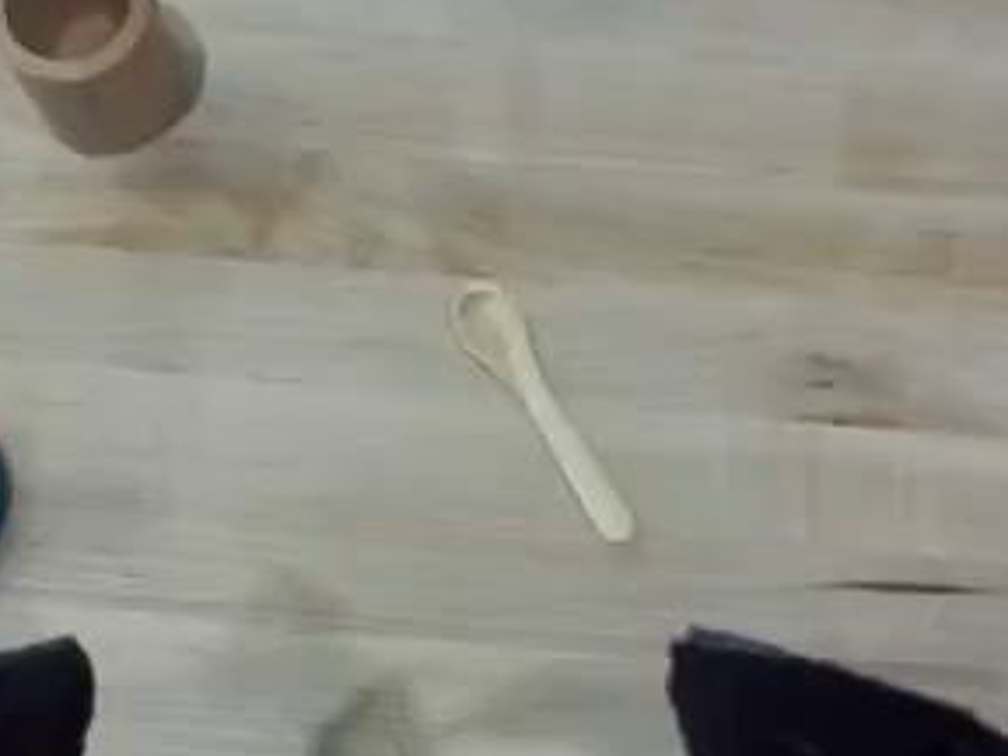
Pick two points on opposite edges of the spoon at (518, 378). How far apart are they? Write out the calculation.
True size ≈ 11.1 cm
Edges: (464, 281), (608, 541)
Size in pixels = sqrt((608 - 464)^2 + (541 - 281)^2) = 297 px
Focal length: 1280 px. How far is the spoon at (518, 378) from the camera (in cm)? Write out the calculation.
Distance from the camera = focal length * true size / size in pixels = 1280 * 11.1 / 297 = 47.8 cm
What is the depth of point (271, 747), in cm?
46.1
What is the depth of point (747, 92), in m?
0.487
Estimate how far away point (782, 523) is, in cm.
46.6
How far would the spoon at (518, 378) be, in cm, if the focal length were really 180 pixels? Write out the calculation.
Distance from the camera = focal length * true size / size in pixels = 180 * 11.1 / 297 = 6.7 cm
